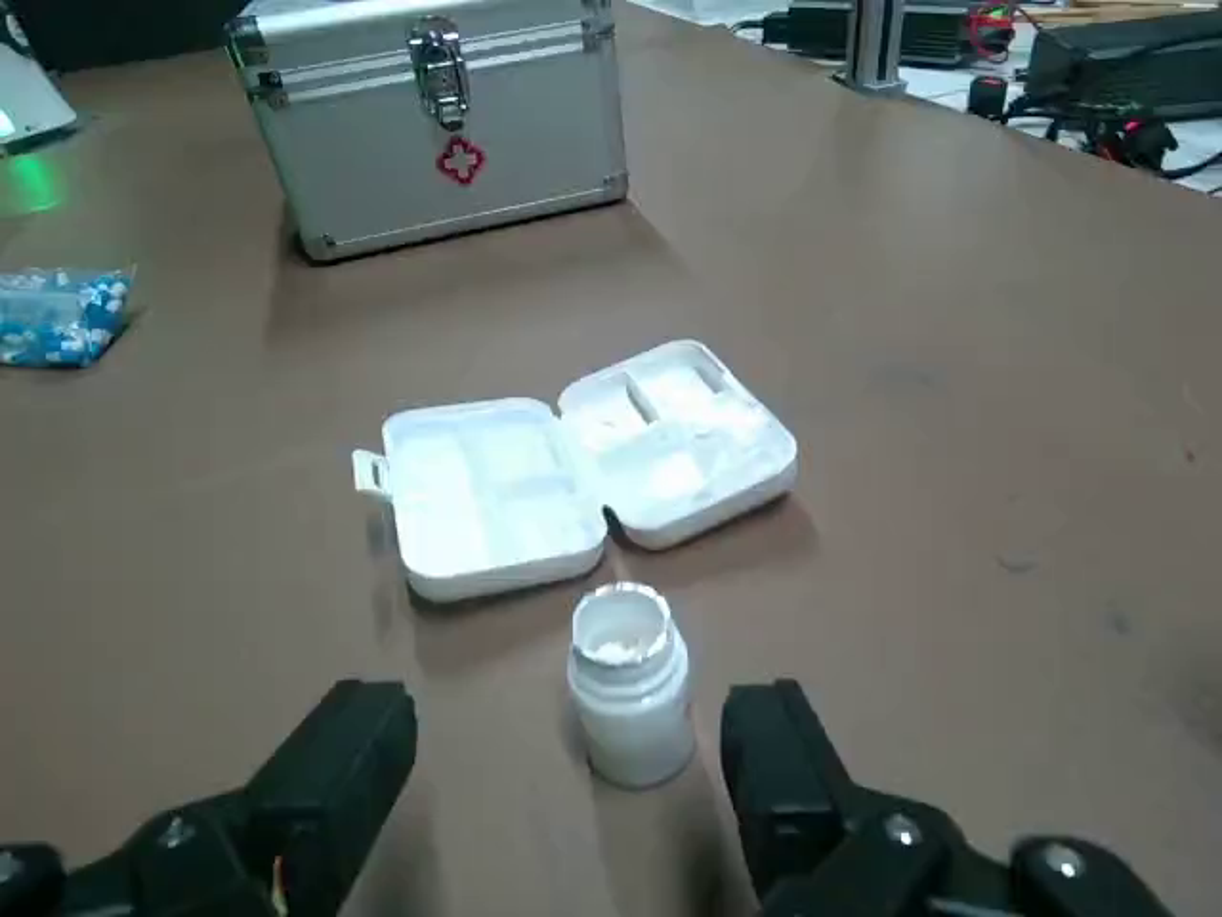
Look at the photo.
The true width of the bottle is three centimetres.
The direct distance between the bottle near (631, 650) and the white medicine box near (499, 488) works out to twelve centimetres.
Between the white medicine box near (499, 488) and the bottle, the one that lies farther from the camera is the white medicine box.
